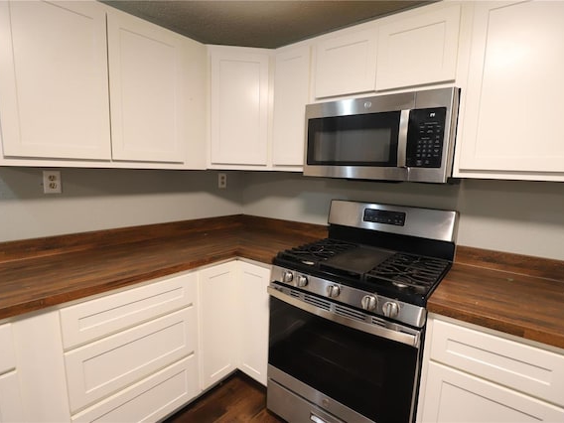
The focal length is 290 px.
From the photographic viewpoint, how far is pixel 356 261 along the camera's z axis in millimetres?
1474

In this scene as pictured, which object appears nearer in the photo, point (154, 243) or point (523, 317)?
point (523, 317)

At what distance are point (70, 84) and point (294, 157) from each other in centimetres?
116

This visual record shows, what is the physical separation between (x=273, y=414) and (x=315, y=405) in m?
0.37

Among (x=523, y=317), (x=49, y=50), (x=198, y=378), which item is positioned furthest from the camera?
(x=198, y=378)

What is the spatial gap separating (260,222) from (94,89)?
142 centimetres

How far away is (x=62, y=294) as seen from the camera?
3.66ft

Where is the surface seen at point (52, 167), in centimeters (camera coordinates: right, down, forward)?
(-112, -22, 146)

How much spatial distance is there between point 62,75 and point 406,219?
6.02 ft

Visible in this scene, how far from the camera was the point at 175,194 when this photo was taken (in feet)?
6.98

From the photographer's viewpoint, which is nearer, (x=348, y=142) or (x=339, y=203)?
(x=348, y=142)

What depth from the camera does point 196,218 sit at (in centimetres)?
227

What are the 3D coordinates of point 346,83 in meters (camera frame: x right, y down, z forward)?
(0.35, -0.70, 1.58)

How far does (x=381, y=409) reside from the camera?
1.21 meters

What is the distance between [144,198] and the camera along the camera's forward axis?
1960 mm

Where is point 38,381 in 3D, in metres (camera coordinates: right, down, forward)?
(-0.89, 0.63, 1.10)

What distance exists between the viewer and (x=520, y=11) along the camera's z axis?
1.12m

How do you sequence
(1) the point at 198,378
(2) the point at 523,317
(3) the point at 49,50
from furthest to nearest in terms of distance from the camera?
(1) the point at 198,378 → (3) the point at 49,50 → (2) the point at 523,317

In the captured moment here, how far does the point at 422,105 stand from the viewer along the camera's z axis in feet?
4.30

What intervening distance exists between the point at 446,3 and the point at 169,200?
193cm

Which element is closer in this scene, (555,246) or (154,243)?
(555,246)

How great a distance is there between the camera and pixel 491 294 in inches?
45.6

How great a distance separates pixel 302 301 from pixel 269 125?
1143 mm
